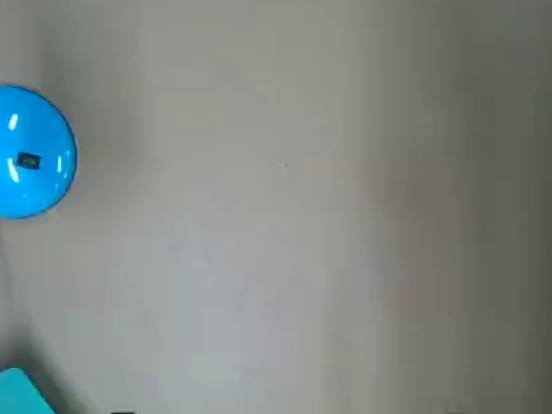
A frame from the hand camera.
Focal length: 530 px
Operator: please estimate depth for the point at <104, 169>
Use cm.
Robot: It's roughly 59.9 centimetres from the lens.
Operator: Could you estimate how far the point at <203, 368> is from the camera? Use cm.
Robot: 60.1 centimetres or so.
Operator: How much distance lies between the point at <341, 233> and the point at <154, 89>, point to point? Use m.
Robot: About 0.254 metres apart.
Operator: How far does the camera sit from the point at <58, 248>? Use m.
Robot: I'd say 0.608 metres.
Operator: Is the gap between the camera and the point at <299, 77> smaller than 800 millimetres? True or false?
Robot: true
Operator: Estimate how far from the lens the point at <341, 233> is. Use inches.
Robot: 22.8 inches from the camera.
